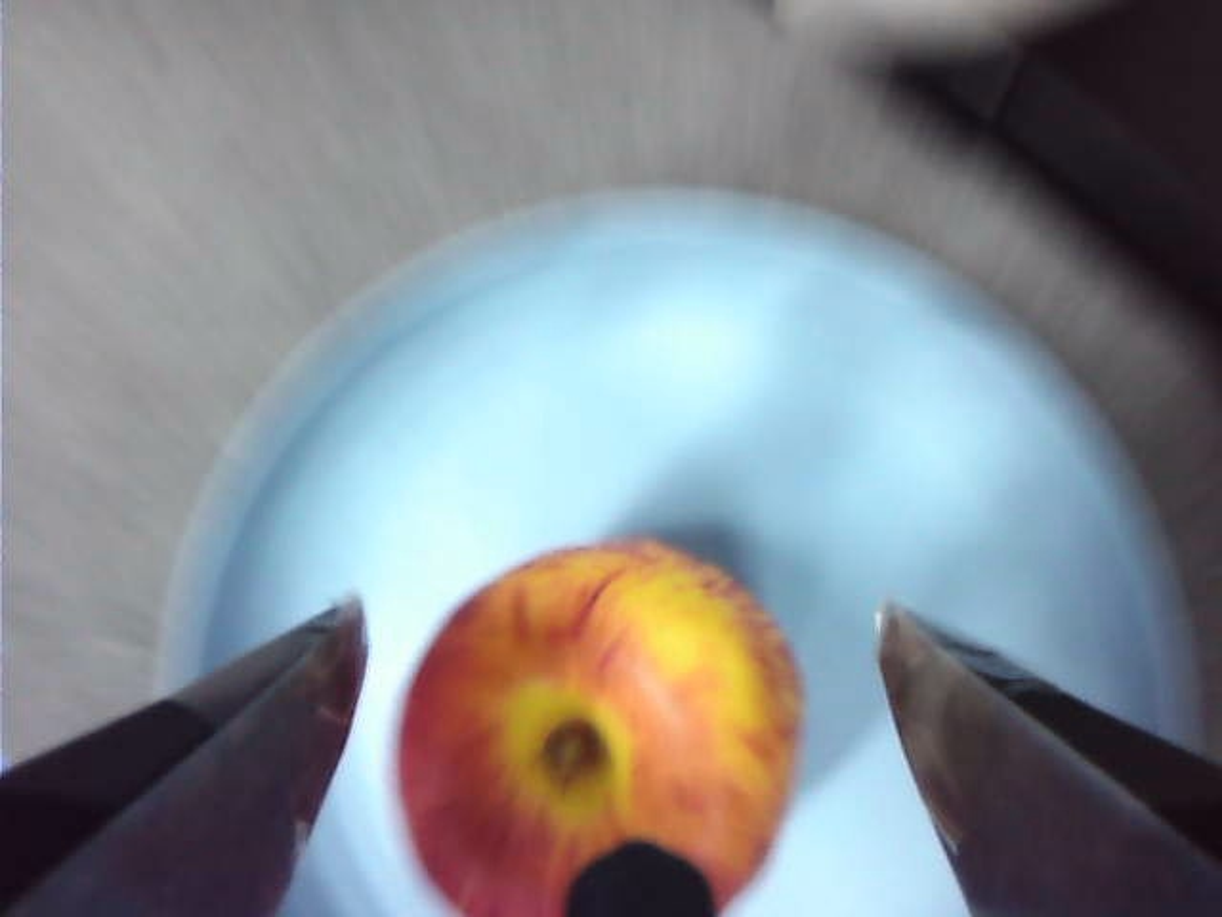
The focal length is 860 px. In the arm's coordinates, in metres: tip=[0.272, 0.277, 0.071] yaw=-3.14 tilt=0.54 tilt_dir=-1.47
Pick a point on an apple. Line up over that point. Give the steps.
Apple: at (604, 702)
Spot straight below the gripper: (625, 622)
Offset right in the image ≈ -0.003 m
Offset up in the image ≈ -0.011 m
Image right, in the arm's axes = (cos(yaw), sin(yaw)) = (cos(-3.14), sin(-3.14)) = (-1.000, -0.002)
Image up, in the arm's axes = (-sin(yaw), cos(yaw)) = (0.002, -1.000)
Move = offset right × image right + offset up × image up = -0.003 × (-1.000, -0.002) + (-0.011) × (0.002, -1.000) = (0.003, 0.011) m
Target = tip + move = (0.272, 0.277) + (0.003, 0.011) = (0.275, 0.288) m
Length of the move = √(0.003² + 0.011²) = 0.011 m
Lined up before the move (within 0.02 m)? 0.011 < 0.02, so yes
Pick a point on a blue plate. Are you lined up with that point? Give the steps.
Blue plate: at (745, 381)
Spot straight below the gripper: (625, 622)
Offset right in the image ≈ 0.024 m
Offset up in the image ≈ 0.052 m
Image right, in the arm's axes = (cos(yaw), sin(yaw)) = (cos(-3.14), sin(-3.14)) = (-1.000, -0.002)
Image up, in the arm's axes = (-sin(yaw), cos(yaw)) = (0.002, -1.000)
Move = offset right × image right + offset up × image up = 0.024 × (-1.000, -0.002) + 0.052 × (0.002, -1.000) = (-0.024, -0.052) m
Target = tip + move = (0.272, 0.277) + (-0.024, -0.052) = (0.248, 0.225) m
Length of the move = √((-0.024)² + (-0.052)²) = 0.057 m
Lined up (within 0.02 m)? 0.057 ≥ 0.02, so no
